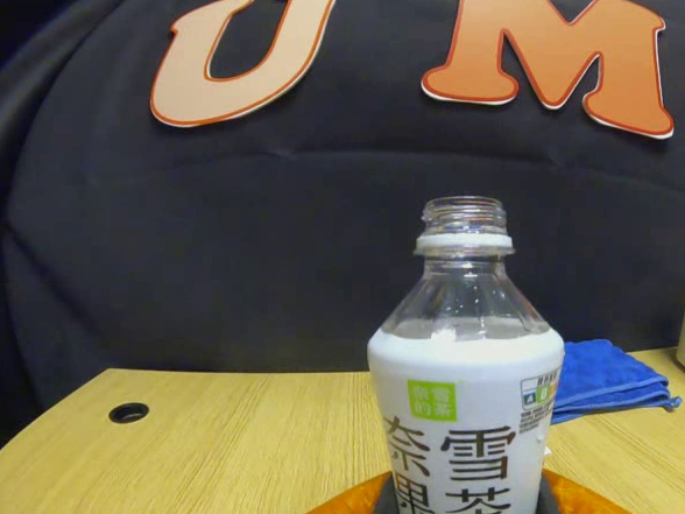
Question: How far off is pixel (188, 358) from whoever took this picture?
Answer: 0.457 m.

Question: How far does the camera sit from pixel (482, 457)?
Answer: 0.070 m.

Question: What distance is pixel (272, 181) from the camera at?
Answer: 0.415 m.

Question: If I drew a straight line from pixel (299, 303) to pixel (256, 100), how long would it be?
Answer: 0.280 m.

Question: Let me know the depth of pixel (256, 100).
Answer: 0.406 m.

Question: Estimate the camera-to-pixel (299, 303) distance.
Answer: 0.435 m.

